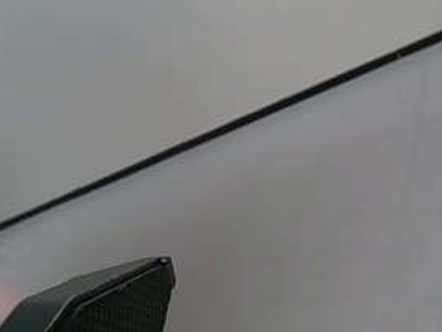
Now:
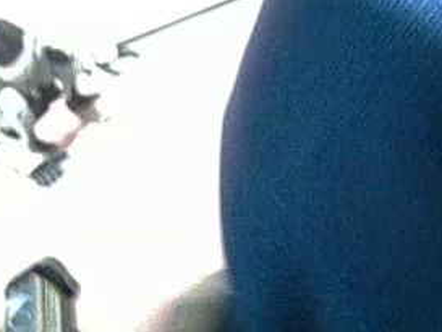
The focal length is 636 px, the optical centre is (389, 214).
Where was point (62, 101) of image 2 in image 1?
out of view
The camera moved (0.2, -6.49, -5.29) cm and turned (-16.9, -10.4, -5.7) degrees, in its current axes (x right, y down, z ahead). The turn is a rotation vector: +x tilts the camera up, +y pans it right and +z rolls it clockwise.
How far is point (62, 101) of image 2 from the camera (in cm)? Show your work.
Same point in image 1: out of view, so can't triangulate
Depth by eye ~ 215.4 cm
